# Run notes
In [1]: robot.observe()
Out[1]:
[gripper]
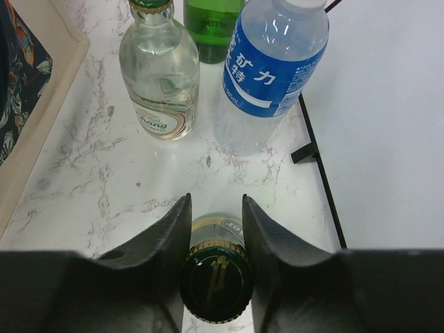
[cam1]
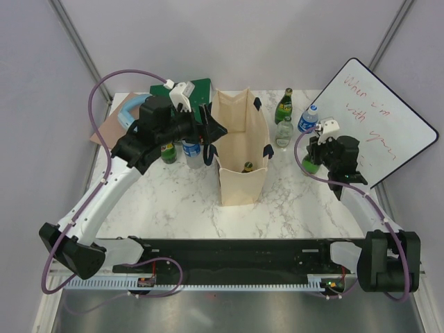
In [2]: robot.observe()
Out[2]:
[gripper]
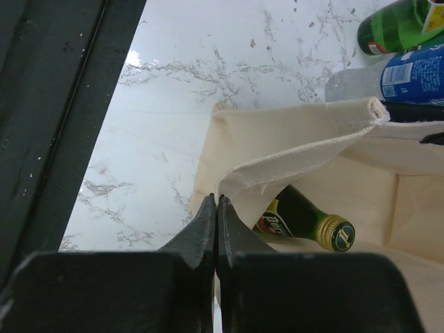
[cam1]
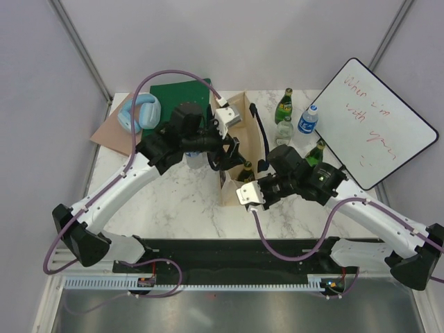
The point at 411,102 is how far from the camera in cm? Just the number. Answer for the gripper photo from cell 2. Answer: 31.3
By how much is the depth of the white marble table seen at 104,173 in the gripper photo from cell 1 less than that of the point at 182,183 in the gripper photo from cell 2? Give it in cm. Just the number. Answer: 5.6
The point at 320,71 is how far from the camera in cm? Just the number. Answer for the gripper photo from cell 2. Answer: 40.8
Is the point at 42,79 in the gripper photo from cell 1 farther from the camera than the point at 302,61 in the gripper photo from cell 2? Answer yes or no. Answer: no
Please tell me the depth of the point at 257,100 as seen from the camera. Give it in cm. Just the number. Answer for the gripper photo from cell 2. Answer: 37.3
